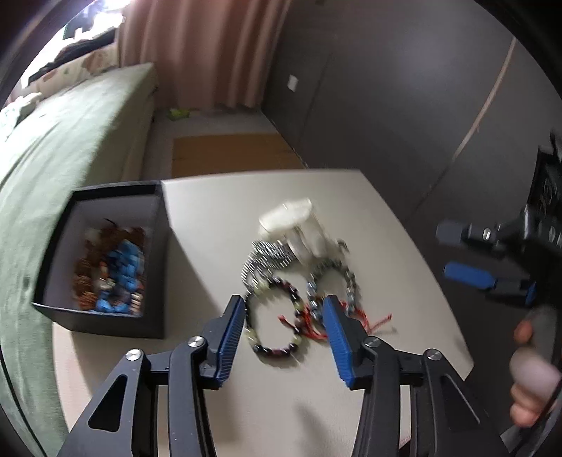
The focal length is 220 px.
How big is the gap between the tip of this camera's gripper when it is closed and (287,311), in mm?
64

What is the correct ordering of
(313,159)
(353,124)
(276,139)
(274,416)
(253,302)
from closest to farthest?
(274,416) < (253,302) < (353,124) < (313,159) < (276,139)

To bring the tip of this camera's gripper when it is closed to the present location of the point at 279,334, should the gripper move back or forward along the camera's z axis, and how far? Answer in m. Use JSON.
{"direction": "forward", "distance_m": 0.044}

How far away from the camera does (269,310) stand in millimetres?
185

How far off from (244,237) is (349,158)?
77.1cm

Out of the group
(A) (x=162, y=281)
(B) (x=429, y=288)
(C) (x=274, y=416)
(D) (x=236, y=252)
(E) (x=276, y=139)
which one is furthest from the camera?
(E) (x=276, y=139)

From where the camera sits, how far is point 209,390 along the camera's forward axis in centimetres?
13.2

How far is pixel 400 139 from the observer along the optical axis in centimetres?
58.0

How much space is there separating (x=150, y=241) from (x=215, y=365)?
0.344ft

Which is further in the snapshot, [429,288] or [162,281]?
[429,288]

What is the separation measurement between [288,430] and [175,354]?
0.13 meters

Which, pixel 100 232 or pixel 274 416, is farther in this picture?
pixel 100 232

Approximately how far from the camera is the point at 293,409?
136 mm

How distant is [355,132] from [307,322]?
823 millimetres

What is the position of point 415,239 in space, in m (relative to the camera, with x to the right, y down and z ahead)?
(0.437, -0.014, 0.621)

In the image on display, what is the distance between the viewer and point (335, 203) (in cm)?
29.1

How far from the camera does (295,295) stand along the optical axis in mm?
196

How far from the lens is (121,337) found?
13.2 cm

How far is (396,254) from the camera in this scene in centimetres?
26.1

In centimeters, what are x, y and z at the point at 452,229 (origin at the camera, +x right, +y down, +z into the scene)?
(12.2, -1.1, 12.0)

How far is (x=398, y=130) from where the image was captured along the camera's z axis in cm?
57.9

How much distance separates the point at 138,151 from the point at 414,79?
103.6 centimetres

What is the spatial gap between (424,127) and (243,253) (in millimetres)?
657

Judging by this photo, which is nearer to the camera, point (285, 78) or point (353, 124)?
point (353, 124)

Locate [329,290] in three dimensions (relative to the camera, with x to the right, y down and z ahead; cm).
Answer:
(4.7, 4.7, 21.1)

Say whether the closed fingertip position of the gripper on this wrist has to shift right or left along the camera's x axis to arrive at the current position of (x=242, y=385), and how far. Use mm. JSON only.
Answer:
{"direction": "left", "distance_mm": 31}

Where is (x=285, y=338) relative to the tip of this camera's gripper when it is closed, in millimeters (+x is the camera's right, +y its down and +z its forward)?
(3, 46, 43)
